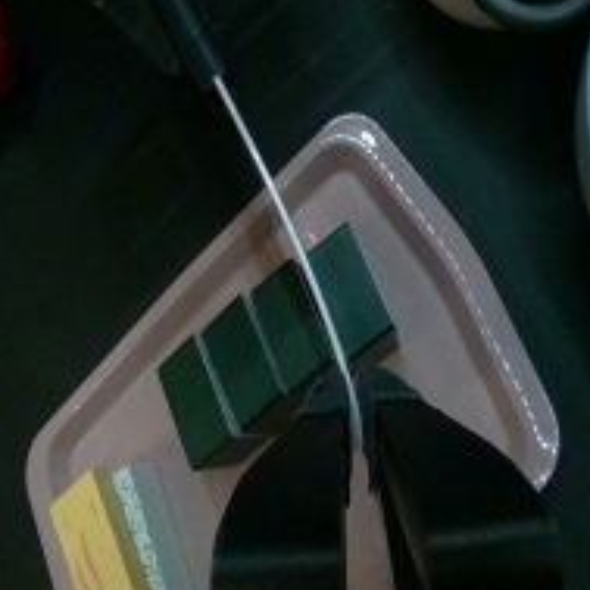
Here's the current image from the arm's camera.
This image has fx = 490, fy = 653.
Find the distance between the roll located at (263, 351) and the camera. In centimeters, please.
19.7 centimeters.
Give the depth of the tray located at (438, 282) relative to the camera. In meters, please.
0.218 meters.
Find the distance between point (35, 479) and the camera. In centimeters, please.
25.9 centimeters.
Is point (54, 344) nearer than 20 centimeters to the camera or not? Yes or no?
No.
